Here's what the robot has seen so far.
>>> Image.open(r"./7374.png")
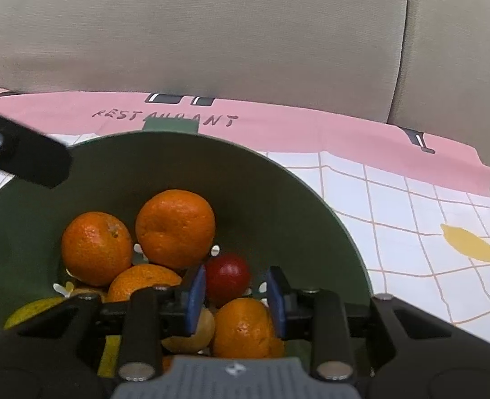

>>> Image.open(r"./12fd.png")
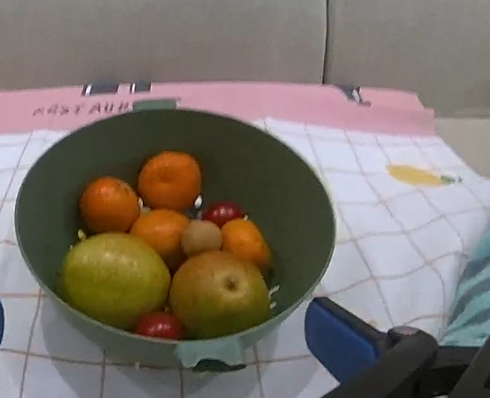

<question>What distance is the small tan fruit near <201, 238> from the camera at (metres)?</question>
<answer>The small tan fruit near <201, 238> has a depth from the camera of 0.303 metres.</answer>
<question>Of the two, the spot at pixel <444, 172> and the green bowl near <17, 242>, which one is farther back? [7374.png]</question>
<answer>Checking the spot at pixel <444, 172> against the green bowl near <17, 242>, the farther from the camera turns out to be the spot at pixel <444, 172>.</answer>
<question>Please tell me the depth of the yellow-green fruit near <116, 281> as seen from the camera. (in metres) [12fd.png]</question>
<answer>In camera coordinates, the yellow-green fruit near <116, 281> has a depth of 0.259 metres.</answer>
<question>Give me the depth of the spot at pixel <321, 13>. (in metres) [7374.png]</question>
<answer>The spot at pixel <321, 13> is at a depth of 0.359 metres.</answer>
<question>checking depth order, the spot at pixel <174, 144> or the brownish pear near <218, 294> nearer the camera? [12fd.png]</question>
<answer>Between the spot at pixel <174, 144> and the brownish pear near <218, 294>, the one more in the foreground is the brownish pear near <218, 294>.</answer>
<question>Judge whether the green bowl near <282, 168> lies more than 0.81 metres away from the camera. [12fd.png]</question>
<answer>No.</answer>
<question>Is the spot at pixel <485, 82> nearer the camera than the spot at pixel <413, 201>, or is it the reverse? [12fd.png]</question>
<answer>Between the spot at pixel <485, 82> and the spot at pixel <413, 201>, the lens is nearest to the spot at pixel <413, 201>.</answer>
